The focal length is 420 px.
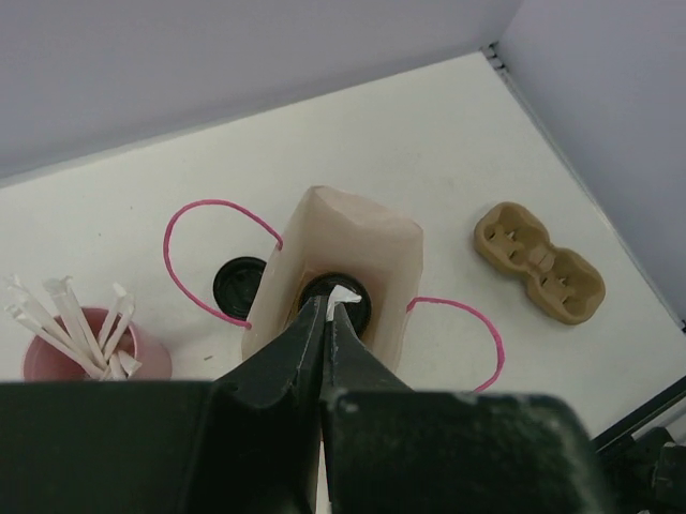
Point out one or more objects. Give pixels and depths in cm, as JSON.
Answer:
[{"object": "black round lid", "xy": [238, 281], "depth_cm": 59.3}]

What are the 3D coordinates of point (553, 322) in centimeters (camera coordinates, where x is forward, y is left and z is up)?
(66.9, -34.0, -9.8)

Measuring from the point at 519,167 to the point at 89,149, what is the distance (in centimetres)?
73.2

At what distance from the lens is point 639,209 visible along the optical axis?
757mm

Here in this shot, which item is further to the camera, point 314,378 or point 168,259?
point 168,259

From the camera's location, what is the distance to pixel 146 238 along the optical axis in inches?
24.30

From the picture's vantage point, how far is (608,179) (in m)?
0.792

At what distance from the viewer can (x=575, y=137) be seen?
0.824 metres

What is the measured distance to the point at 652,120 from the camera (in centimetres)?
68.5

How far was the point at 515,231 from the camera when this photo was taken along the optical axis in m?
0.684

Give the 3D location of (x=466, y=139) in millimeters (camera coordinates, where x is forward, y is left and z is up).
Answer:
(774, -232, 225)

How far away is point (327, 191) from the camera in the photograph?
1.307 feet

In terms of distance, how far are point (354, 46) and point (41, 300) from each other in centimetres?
62.2

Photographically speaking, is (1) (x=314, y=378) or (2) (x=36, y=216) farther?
(2) (x=36, y=216)

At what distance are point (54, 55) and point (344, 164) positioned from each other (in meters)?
0.421

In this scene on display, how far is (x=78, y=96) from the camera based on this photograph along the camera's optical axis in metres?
0.572

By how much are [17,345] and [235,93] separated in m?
0.485

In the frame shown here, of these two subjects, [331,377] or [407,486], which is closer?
[407,486]
